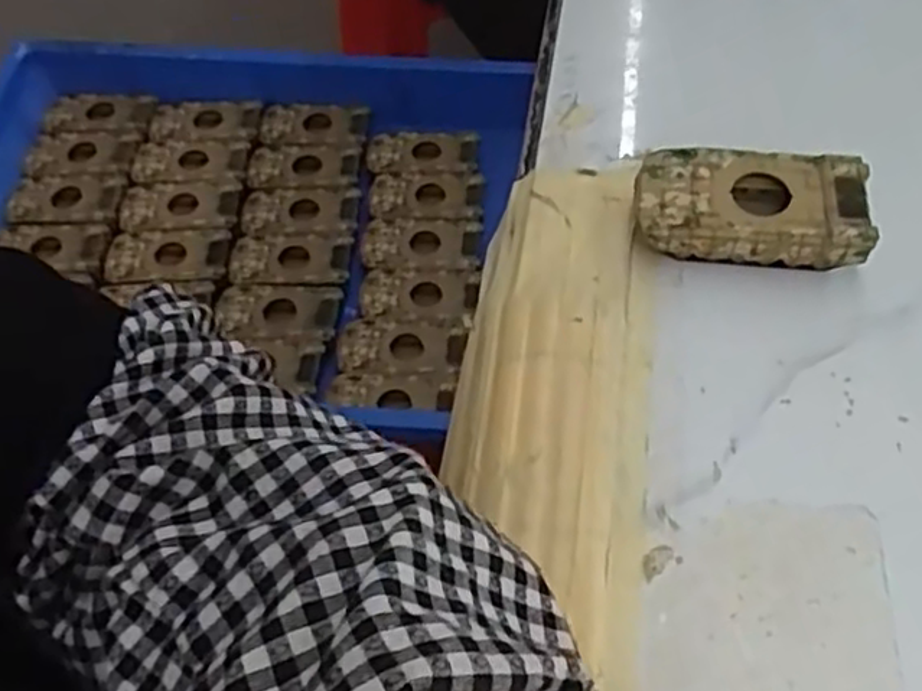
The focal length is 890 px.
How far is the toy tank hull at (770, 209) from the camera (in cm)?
38.5
